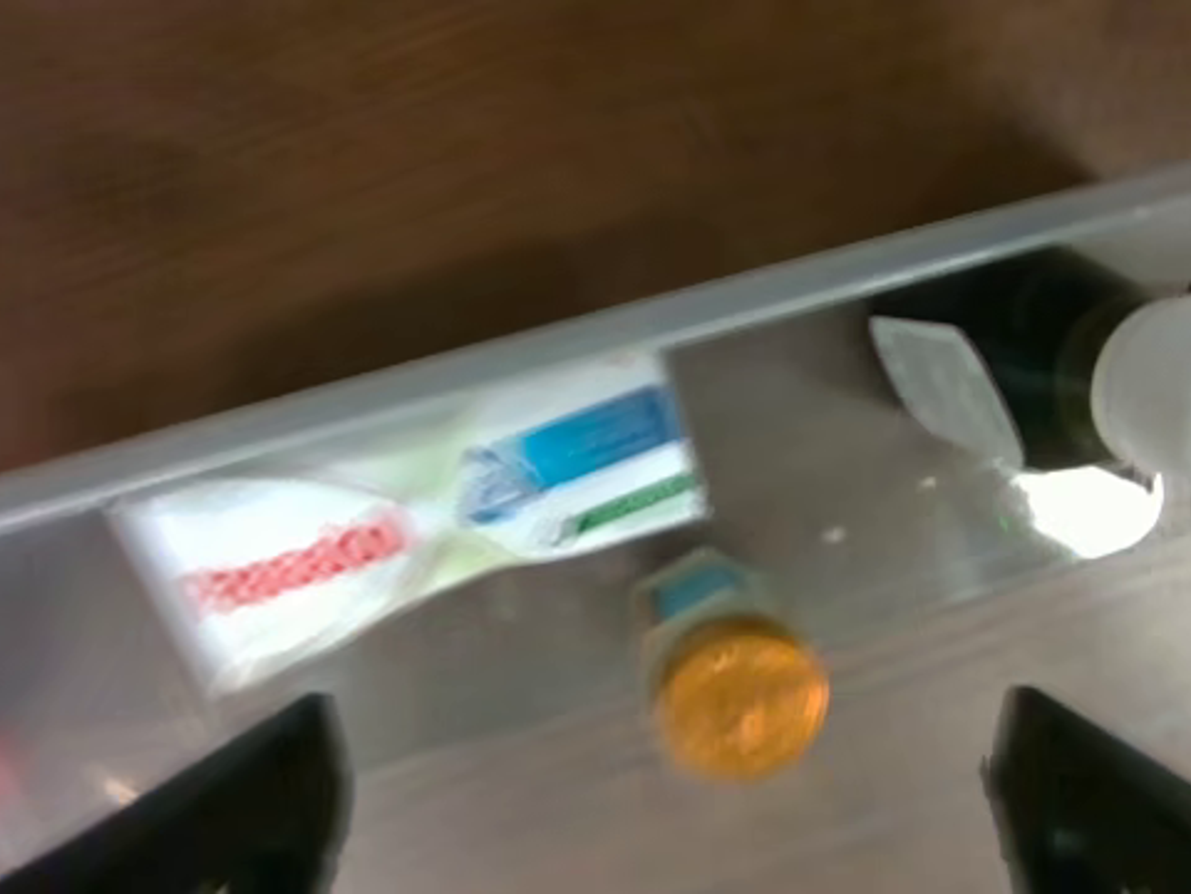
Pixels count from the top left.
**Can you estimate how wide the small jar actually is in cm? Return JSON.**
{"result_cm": 3.7}

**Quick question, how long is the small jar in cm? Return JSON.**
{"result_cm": 6.2}

